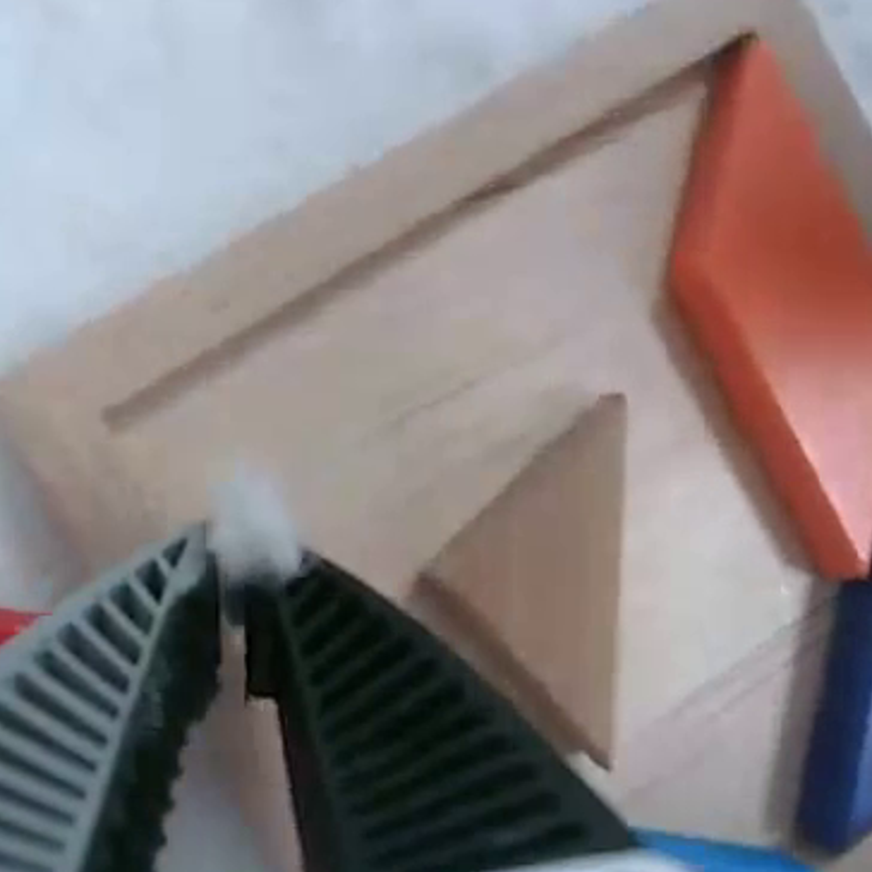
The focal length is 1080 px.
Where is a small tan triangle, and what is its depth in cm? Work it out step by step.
Location: (530, 571)
Edge pixels: (425, 573), (619, 581)
Size in pixels = √((619 − 425)² + (581 − 573)²) = 194 px
Actual size ≈ 2.7 cm
Depth = focal length × actual size ÷ size in pixels = 1080 × 2.7 ÷ 194 = 15.0 cm
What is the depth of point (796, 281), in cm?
14.9
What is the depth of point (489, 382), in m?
0.15
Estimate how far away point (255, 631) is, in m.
0.12
